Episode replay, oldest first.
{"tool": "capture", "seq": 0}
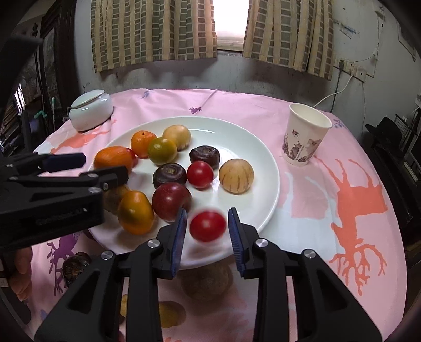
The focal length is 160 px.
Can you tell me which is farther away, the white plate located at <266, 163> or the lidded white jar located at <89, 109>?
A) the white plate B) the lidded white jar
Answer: B) the lidded white jar
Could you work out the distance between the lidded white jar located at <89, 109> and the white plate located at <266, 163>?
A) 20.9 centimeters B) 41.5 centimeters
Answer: B) 41.5 centimeters
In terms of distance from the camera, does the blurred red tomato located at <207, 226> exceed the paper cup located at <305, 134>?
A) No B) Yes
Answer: A) No
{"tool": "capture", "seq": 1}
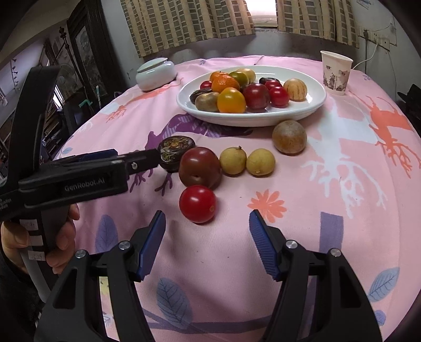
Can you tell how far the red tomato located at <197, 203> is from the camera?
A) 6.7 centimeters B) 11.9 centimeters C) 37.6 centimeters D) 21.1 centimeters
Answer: B) 11.9 centimeters
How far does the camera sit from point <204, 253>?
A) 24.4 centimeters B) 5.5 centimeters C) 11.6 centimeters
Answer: C) 11.6 centimeters
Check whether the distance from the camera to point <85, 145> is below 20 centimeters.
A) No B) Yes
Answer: A) No
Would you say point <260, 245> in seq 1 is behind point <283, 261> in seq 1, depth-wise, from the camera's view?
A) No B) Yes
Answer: B) Yes
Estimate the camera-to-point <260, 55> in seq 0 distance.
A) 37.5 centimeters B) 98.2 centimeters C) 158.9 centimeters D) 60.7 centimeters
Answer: D) 60.7 centimeters
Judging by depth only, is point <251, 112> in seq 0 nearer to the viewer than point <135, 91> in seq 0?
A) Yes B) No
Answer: A) Yes
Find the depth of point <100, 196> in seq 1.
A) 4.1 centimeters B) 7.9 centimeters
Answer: B) 7.9 centimeters
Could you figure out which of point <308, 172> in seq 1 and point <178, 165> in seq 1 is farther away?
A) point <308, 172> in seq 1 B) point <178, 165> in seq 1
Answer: B) point <178, 165> in seq 1
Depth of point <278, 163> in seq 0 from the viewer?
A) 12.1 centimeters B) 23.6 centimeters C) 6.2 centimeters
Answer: B) 23.6 centimeters
